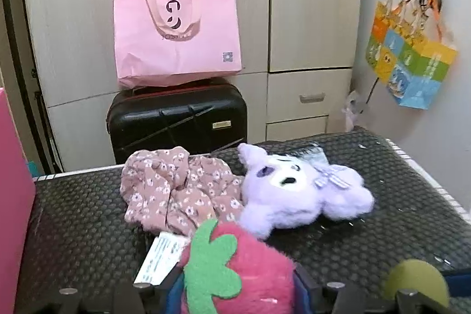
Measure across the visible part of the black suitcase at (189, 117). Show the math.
Actual span ≈ 35.0 cm
Endpoints: (107, 129), (247, 110)
Apparent span = √((247 − 107)² + (129 − 110)²) = 141 px
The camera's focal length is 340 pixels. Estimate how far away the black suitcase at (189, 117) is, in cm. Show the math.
Distance = focal length × actual span / apparent span = 340 × 35.0 / 141 = 84.4 cm
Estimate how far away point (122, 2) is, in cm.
70.9
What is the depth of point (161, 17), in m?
0.736
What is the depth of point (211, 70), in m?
0.793
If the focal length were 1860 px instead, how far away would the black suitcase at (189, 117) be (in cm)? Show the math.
Distance = focal length × actual span / apparent span = 1860 × 35.0 / 141 = 461.7 cm
